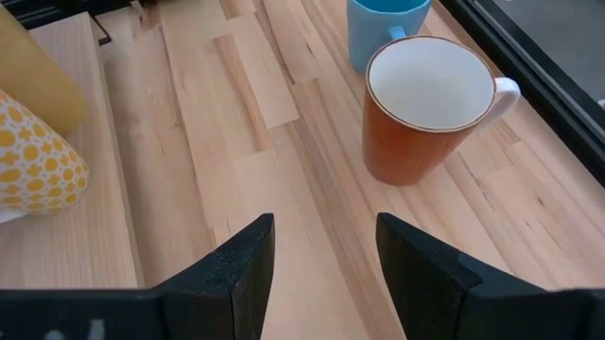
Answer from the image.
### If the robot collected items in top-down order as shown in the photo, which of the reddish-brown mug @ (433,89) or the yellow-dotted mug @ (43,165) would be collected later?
the yellow-dotted mug

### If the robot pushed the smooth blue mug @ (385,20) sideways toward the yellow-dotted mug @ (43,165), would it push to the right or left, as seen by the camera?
left

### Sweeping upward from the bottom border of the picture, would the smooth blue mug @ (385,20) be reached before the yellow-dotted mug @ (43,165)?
no

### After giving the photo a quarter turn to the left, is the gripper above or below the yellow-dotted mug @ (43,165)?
above

